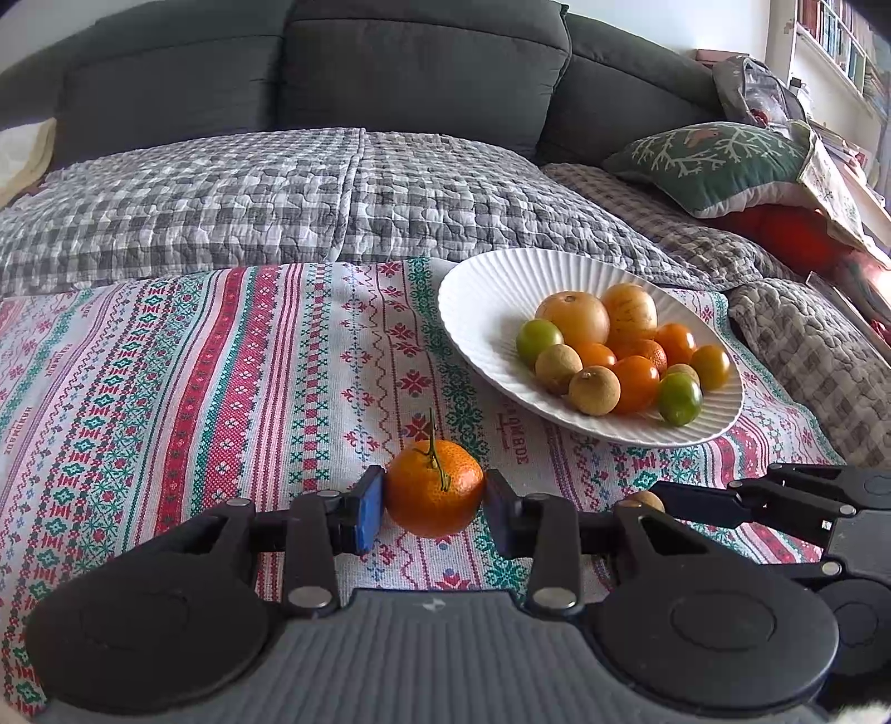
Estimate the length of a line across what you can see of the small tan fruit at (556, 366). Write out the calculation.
Physical span: about 2.5 cm
Endpoints: (545, 386), (569, 346)
Span in the image = sqrt((569 - 545)^2 + (386 - 346)^2) = 47 px
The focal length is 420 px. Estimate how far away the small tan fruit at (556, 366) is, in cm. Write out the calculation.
Distance = focal length * physical span / span in the image = 420 * 2.5 / 47 = 22.3 cm
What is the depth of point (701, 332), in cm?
26.8
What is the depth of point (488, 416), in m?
0.218
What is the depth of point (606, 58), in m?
0.675
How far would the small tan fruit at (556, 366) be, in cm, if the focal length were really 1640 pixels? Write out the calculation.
Distance = focal length * physical span / span in the image = 1640 * 2.5 / 47 = 87.2 cm
